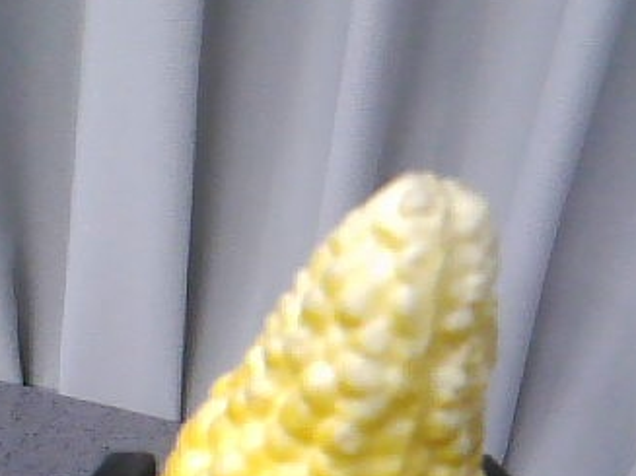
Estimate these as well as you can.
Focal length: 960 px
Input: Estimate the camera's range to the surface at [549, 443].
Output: Roughly 0.730 metres.
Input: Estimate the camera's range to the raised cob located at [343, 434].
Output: Roughly 0.089 metres.
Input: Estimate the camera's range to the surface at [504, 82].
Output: Roughly 0.635 metres.
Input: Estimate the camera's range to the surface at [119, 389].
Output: Roughly 0.767 metres.
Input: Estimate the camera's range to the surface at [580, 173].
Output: Roughly 0.650 metres.
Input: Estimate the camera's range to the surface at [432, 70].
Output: Roughly 0.634 metres.
